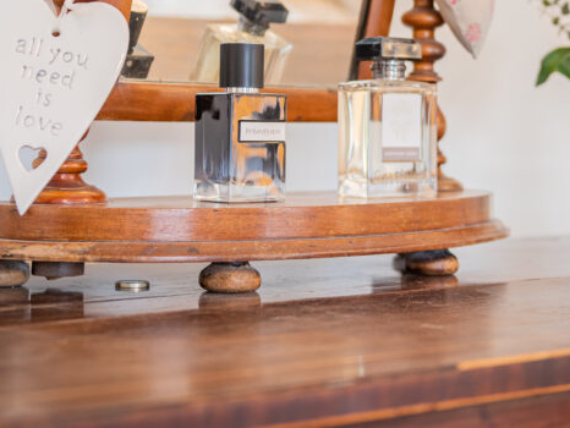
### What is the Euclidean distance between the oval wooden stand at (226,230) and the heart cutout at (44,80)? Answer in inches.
about 6.1 inches

